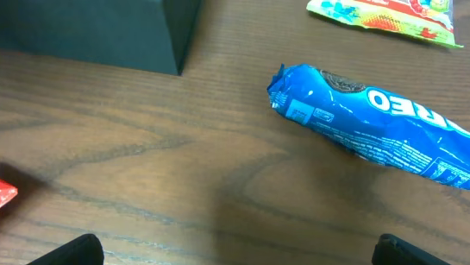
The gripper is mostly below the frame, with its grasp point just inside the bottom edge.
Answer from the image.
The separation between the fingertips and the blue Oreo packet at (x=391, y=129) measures 6 inches.
